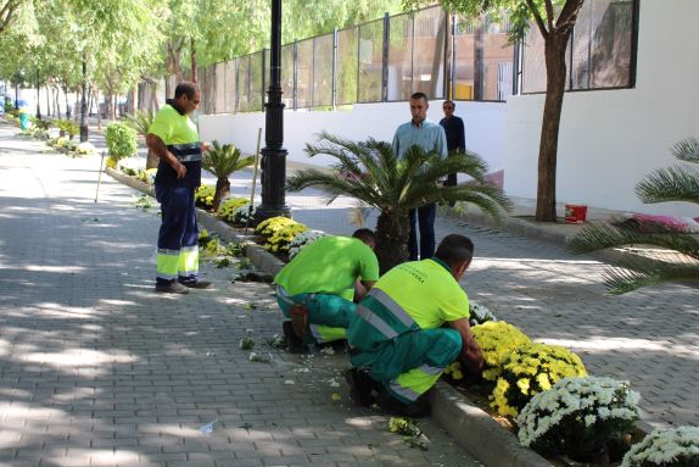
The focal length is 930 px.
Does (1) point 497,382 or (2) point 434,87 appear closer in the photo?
(1) point 497,382

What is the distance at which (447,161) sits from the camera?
26.9 feet

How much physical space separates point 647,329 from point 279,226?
4.46m

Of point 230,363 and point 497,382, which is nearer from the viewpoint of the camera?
point 497,382

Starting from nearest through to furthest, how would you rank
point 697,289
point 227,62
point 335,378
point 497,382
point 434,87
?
point 497,382, point 335,378, point 697,289, point 434,87, point 227,62

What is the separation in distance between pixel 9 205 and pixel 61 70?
93.1 ft

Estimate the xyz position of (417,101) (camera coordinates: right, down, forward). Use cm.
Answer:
(66, -128, 911)

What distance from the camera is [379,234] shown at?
8376 millimetres

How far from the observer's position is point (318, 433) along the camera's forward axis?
17.0 ft

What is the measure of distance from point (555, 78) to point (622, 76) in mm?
2353

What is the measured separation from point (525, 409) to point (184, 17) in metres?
31.6

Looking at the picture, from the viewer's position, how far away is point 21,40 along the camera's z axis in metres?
25.8

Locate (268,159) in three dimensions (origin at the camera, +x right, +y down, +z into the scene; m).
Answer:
(-1.05, -0.96, 12.04)

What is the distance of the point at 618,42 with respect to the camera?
1604 centimetres

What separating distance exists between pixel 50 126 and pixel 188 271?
4426cm

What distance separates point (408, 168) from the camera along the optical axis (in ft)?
26.8

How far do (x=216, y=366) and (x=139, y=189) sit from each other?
14.5m

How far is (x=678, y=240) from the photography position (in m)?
4.59

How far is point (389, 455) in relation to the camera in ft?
16.1

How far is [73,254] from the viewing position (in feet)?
36.7

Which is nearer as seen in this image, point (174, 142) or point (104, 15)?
point (174, 142)

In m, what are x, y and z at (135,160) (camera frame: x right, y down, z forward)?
(-6.61, -2.26, 28.83)

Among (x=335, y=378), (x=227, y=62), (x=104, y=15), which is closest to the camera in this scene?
(x=335, y=378)
